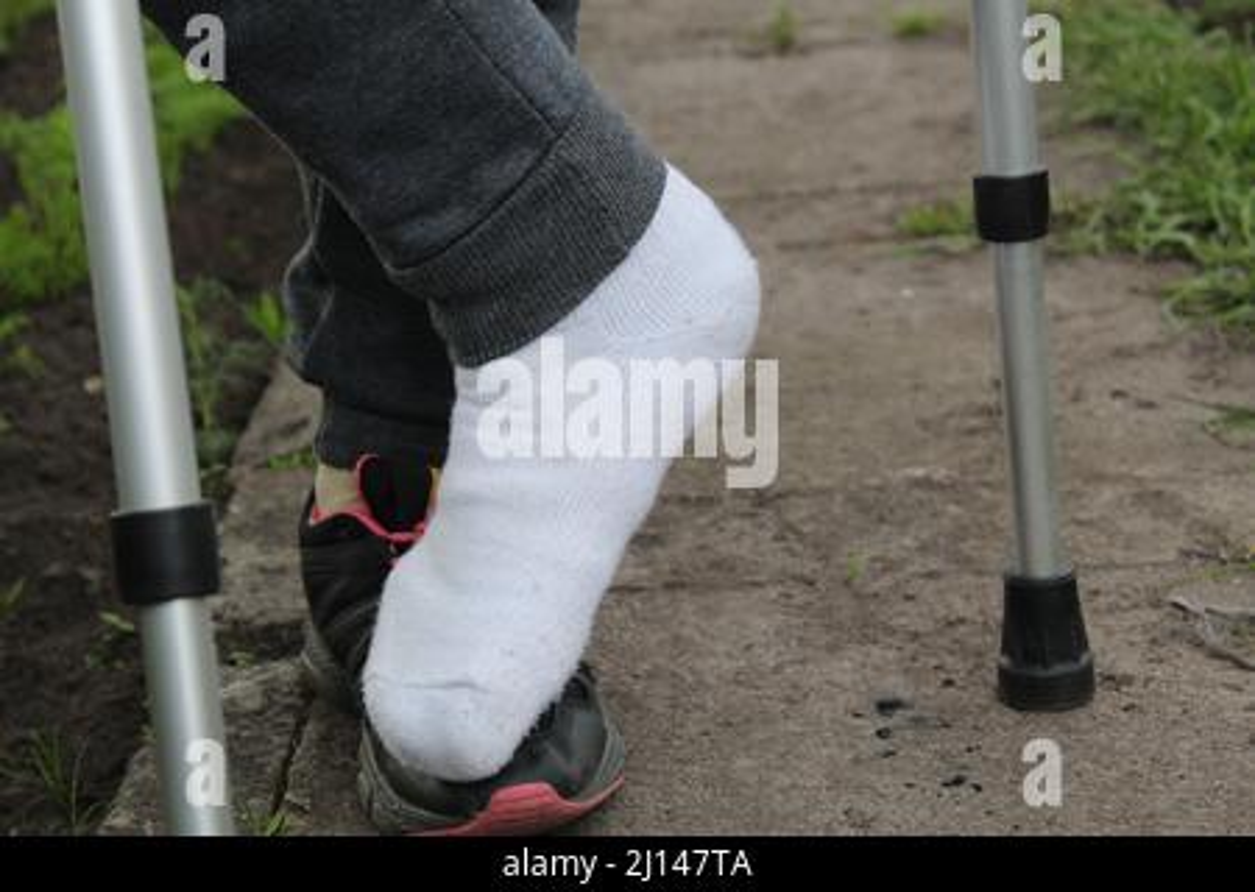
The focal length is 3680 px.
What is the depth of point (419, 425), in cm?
152.1
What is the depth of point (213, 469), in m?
1.94
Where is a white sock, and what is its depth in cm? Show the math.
Position in the image: (545, 511)
Edge pixels: (405, 762), (712, 204)
Span in the image = sqrt((712 - 405)^2 + (762 - 204)^2) = 637 px
True span: about 23.5 cm
Depth = focal length * true span / span in the image = 3680 * 23.5 / 637 = 135.8 cm
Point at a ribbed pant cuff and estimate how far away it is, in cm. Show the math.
Position in the image: (545, 241)
Edge pixels: (447, 341), (642, 140)
Span in the image = sqrt((642 - 447)^2 + (341 - 140)^2) = 280 px
True span: about 10.1 cm
Depth = focal length * true span / span in the image = 3680 * 10.1 / 280 = 132.7 cm
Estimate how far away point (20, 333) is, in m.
2.20
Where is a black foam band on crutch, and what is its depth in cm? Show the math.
Position in the image: (165, 553)
Edge pixels: (115, 570), (216, 539)
Span in the image = sqrt((216 - 115)^2 + (570 - 539)^2) = 106 px
True span: about 3.4 cm
Depth = focal length * true span / span in the image = 3680 * 3.4 / 106 = 118.0 cm
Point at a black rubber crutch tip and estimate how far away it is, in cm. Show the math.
Position in the image: (1044, 648)
Edge pixels: (1038, 581), (1050, 712)
Span in the image = sqrt((1050 - 1038)^2 + (712 - 581)^2) = 132 px
True span: about 5.2 cm
Depth = focal length * true span / span in the image = 3680 * 5.2 / 132 = 145.0 cm
